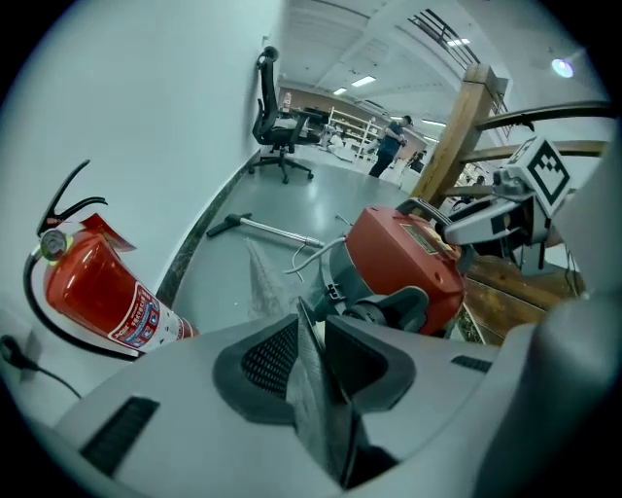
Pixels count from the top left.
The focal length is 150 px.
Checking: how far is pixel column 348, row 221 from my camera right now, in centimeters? About 104.2 centimeters from the camera.
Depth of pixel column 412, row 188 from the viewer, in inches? I'd estimate 91.4 inches.
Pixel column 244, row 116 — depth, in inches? Around 34.3 inches.
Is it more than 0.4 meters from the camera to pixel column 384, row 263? No.
